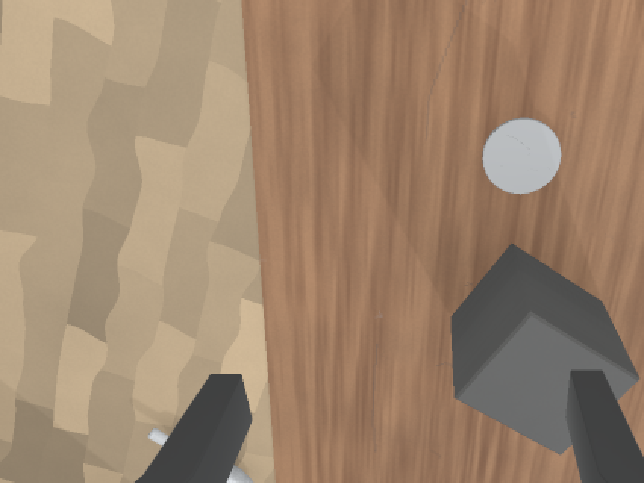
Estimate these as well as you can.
Question: Check the photo: how much farther is the point at (206,247) than the point at (173,23)? Measure in millimetres. Leave out the unit.
Answer: 30

Question: What's the 3D distance the block near (532,347) to the coin near (522,155)? Measure in millimetres. Leave out the unit.
Answer: 58

Question: How far away does the coin near (522,155) sit from the point where this was shot? Measure in millimetres. Leave out the unit.
Answer: 164

Question: I need to know which is nearer the camera, the point at (47,6) or the block near (532,347).
Answer: block near (532,347)

Question: Give the 3D distance separating the point at (503,152) and the point at (441,246). Measure in millimetres. Leave out the unit.
Answer: 37

Question: From where the camera sits, does the point at (50,385) lie nearer than the point at (415,196)? Reply YES or NO.
Answer: NO

Question: How far is the point at (503,152) from me, looking through this camera? Measure in millimetres. Leave out the unit.
Answer: 165

